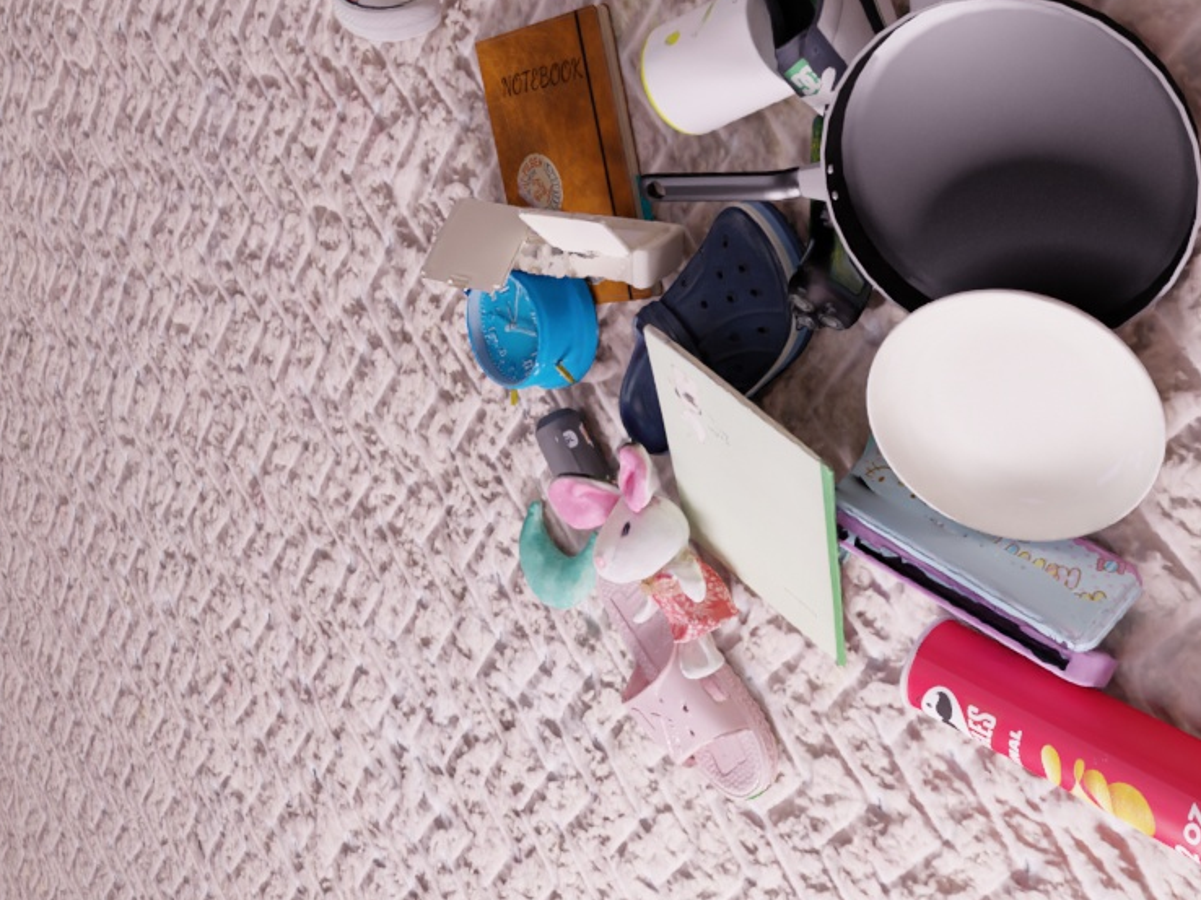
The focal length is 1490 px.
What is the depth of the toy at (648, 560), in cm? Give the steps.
Opposite edges: (579, 476), (706, 678)
Actual size ≈ 18.8 cm
Size in pixels = √((706 − 579)² + (678 − 476)²) = 239 px
Depth = focal length × actual size / size in pixels = 1490 × 18.8 / 239 = 117.2 cm
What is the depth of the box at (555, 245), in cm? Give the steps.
Opposite edges: (434, 238), (678, 268)
Actual size ≈ 17.8 cm
Size in pixels = √((678 − 434)² + (268 − 238)²) = 246 px
Depth = focal length × actual size / size in pixels = 1490 × 17.8 / 246 = 107.8 cm
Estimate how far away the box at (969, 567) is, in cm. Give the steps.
Opposite edges: (836, 485), (1116, 625)
Actual size ≈ 20.7 cm
Size in pixels = √((1116 − 836)² + (625 − 485)²) = 313 px
Depth = focal length × actual size / size in pixels = 1490 × 20.7 / 313 = 98.5 cm
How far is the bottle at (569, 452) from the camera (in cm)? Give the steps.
Opposite edges: (539, 452), (611, 452)
Actual size ≈ 6.1 cm
Size in pixels = 611 − 539 = 72 px
Depth = focal length × actual size / size in pixels = 1490 × 6.1 / 72 = 126.2 cm
